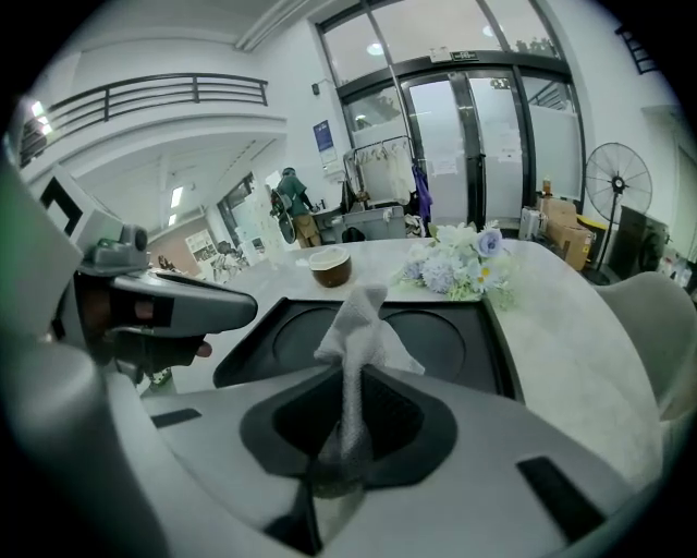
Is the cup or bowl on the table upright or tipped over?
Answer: It is upright.
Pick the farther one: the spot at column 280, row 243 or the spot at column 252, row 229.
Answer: the spot at column 252, row 229
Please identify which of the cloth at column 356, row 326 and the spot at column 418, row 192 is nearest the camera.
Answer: the cloth at column 356, row 326
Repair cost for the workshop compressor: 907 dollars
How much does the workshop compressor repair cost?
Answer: The repair costs 907 dollars.
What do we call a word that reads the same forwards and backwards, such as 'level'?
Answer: A word that reads the same in both directions is called a palindrome.
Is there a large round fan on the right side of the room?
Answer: Yes, there is.
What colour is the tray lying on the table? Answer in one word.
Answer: Black
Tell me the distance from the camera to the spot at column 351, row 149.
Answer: about 2.05m
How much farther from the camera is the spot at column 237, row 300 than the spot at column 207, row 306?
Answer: about 0.02m
